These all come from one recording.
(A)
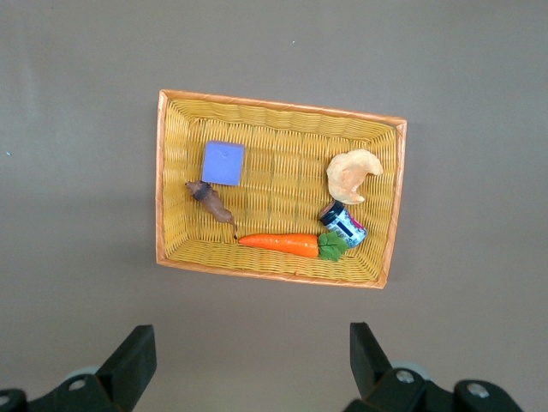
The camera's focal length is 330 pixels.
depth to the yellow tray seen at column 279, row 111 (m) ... 0.517
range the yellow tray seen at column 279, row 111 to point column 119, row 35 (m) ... 0.303
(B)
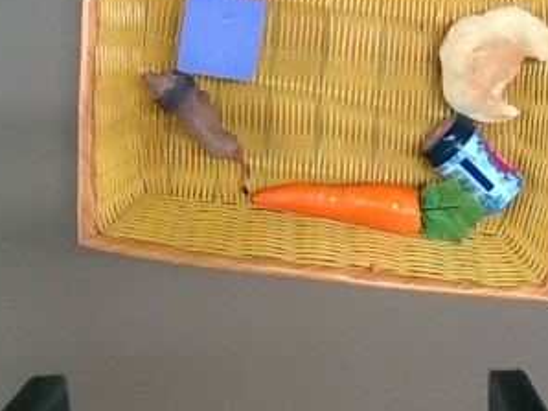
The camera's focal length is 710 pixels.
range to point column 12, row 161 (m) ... 0.625
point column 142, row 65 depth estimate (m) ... 0.585
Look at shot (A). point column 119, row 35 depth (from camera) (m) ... 0.551
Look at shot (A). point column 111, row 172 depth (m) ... 0.583
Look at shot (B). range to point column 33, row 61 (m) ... 0.603
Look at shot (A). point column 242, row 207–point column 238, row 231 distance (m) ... 0.044
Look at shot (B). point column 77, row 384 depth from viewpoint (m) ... 0.668
